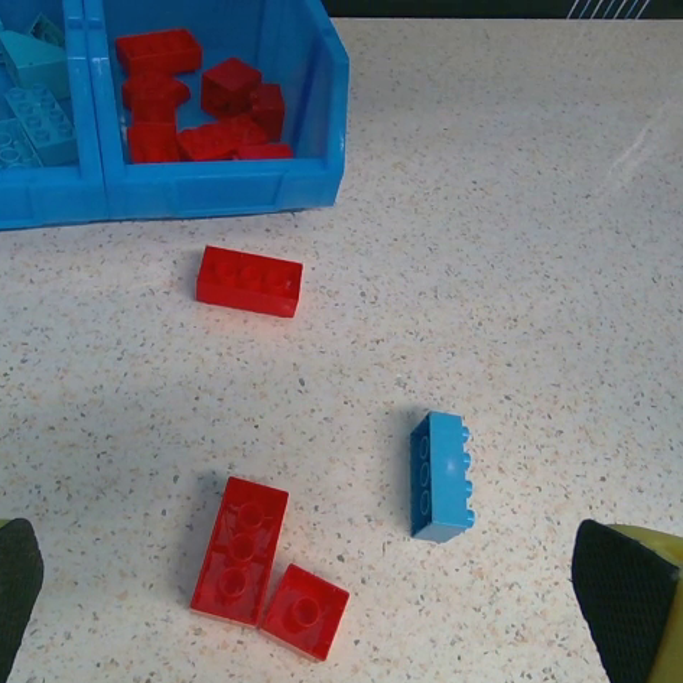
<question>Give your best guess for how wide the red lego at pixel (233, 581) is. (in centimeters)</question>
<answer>roughly 3.1 centimeters</answer>
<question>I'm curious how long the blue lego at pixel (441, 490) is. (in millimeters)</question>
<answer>Best guess, 67 millimeters.</answer>
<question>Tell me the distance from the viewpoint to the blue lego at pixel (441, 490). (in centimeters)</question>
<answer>That's 29.1 centimeters.</answer>
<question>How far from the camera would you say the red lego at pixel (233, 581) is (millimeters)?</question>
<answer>259 millimeters, roughly.</answer>
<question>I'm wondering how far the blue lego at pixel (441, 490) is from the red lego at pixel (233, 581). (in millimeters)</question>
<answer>I'd say 114 millimeters.</answer>
